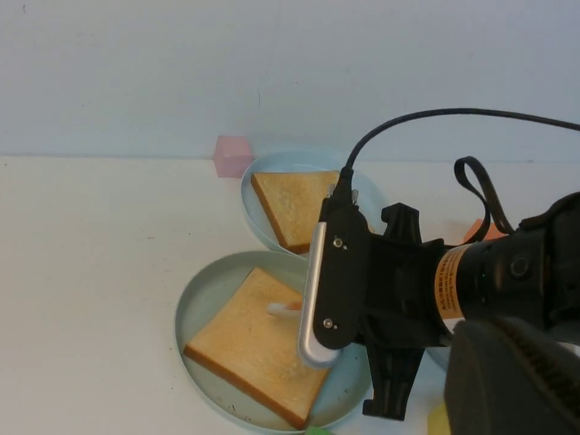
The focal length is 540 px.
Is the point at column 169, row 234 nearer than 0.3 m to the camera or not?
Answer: nope
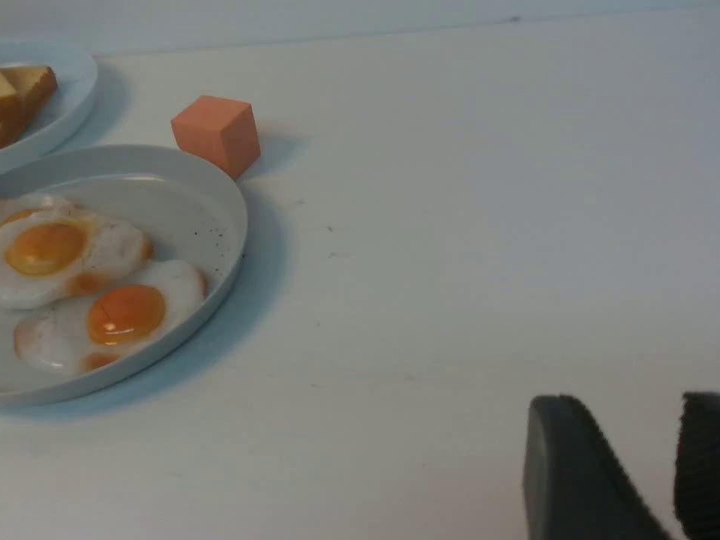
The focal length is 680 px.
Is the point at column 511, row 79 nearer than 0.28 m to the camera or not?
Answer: nope
